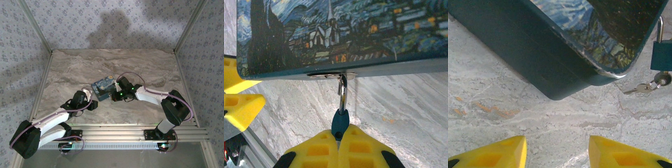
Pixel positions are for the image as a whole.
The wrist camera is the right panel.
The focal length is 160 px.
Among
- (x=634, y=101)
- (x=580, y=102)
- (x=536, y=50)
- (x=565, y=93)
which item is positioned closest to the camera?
(x=536, y=50)

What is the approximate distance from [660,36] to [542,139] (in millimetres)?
118

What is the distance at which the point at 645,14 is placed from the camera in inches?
3.13

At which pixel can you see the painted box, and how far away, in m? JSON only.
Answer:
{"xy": [544, 68], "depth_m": 0.094}

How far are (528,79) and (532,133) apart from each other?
44 mm

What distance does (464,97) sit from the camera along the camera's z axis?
0.112 metres

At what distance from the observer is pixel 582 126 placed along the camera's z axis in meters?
0.150

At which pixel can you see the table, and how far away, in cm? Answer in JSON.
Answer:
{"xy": [484, 108], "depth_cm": 11.7}

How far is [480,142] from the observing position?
111 mm

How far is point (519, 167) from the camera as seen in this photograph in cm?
7.9

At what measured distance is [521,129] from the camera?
0.411ft

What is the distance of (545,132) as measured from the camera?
0.133 m

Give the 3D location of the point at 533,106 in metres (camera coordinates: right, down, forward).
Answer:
(-0.023, 0.019, 0.133)

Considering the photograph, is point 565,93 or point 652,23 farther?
point 565,93

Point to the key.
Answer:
(639, 88)

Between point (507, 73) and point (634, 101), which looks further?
point (634, 101)

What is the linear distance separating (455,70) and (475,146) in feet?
0.188

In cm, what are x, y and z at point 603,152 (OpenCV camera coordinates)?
(1.9, 3.0, 7.1)

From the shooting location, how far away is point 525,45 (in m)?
0.086

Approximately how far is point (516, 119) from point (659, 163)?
0.096 m
